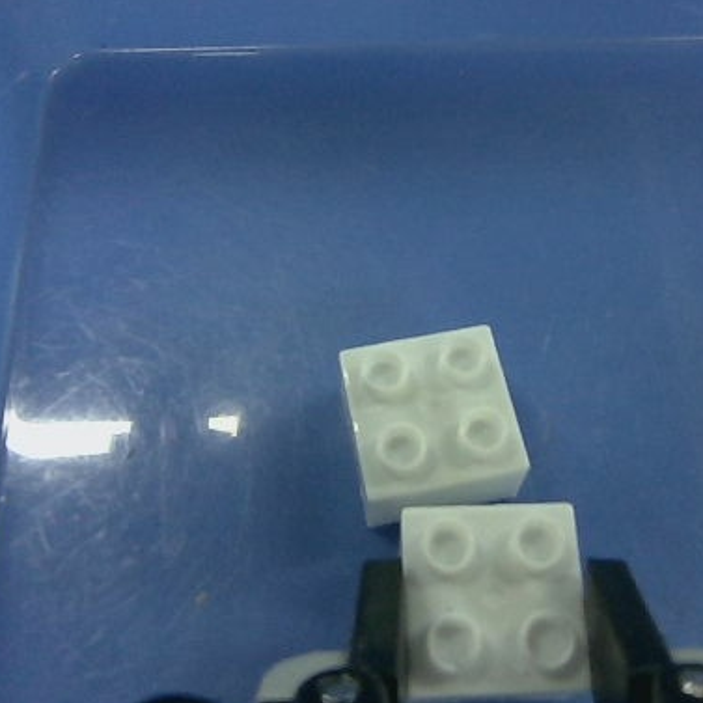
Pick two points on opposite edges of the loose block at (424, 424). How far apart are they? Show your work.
Actual size ≈ 3.2 cm
Edges: (356, 438), (513, 407)
Size in the image = √((513 − 356)² + (438 − 407)²) = 160 px
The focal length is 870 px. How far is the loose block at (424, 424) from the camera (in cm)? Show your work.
Depth = focal length × actual size / size in the image = 870 × 3.2 / 160 = 17.4 cm
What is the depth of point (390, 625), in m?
0.135
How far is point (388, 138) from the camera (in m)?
0.231
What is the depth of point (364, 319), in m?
0.204
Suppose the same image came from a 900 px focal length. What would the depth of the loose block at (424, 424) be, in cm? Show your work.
Depth = focal length × actual size / size in the image = 900 × 3.2 / 160 = 18.0 cm
